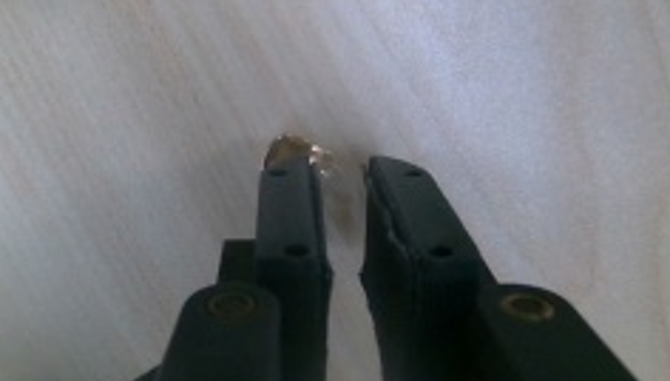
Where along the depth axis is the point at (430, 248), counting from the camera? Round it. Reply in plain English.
The point at (430, 248) appears at a camera distance of 0.08 m.

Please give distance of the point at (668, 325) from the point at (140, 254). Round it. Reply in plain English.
The real-world distance between the point at (668, 325) and the point at (140, 254) is approximately 0.11 m.

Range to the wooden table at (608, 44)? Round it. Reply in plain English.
From the lens, the wooden table at (608, 44) is about 0.11 m away.

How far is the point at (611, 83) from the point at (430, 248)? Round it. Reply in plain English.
Between the point at (611, 83) and the point at (430, 248), the distance is 0.06 m.

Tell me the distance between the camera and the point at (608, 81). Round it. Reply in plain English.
The point at (608, 81) lies at roughly 0.12 m from the camera.

